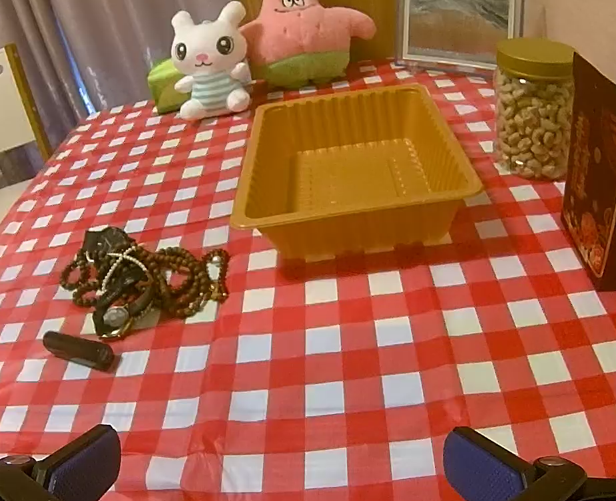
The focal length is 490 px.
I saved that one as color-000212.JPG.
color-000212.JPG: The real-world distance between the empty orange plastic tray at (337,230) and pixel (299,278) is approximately 5.4 cm.
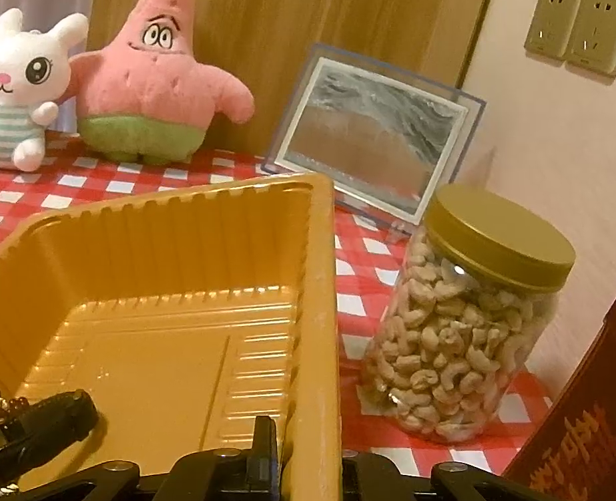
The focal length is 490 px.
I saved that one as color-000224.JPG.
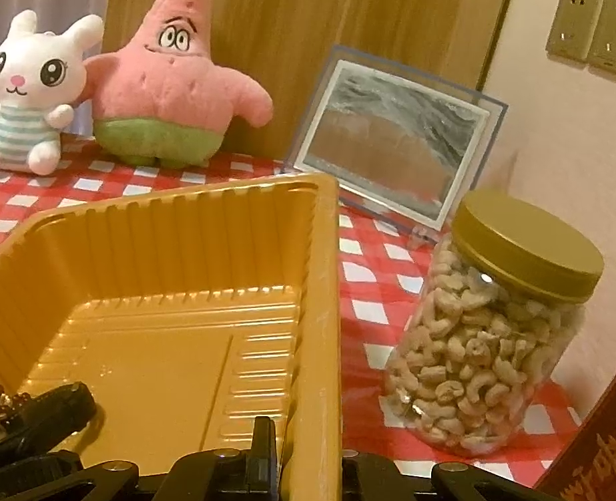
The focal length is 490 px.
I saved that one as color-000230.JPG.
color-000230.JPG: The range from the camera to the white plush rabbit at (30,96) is 43.7 cm.
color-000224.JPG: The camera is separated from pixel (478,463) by 27.7 cm.
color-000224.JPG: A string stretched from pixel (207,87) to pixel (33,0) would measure 111.7 cm.
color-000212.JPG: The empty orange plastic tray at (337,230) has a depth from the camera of 42.4 cm.
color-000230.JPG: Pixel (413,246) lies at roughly 51.8 cm from the camera.
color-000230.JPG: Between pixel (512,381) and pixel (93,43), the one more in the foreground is pixel (512,381).
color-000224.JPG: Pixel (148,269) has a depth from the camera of 28.4 cm.
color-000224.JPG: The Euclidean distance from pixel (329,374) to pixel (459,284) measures 15.8 cm.
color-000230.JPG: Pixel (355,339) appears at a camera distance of 35.6 cm.
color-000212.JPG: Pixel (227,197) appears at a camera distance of 57.3 cm.
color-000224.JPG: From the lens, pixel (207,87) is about 53.4 cm away.
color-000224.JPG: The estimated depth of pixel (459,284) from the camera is 26.2 cm.
